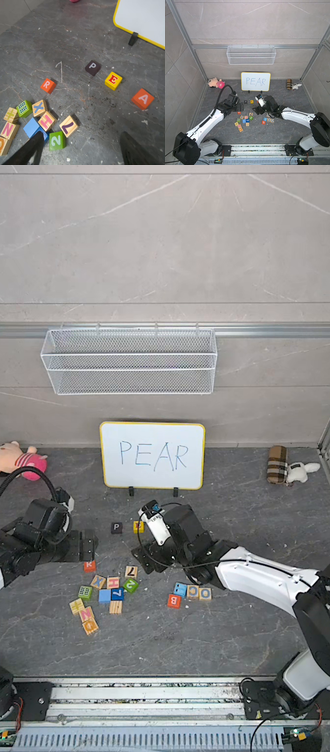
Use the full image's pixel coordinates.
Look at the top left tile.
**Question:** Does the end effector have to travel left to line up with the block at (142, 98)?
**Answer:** no

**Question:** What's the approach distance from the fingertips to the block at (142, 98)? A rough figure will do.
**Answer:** 0.09 m

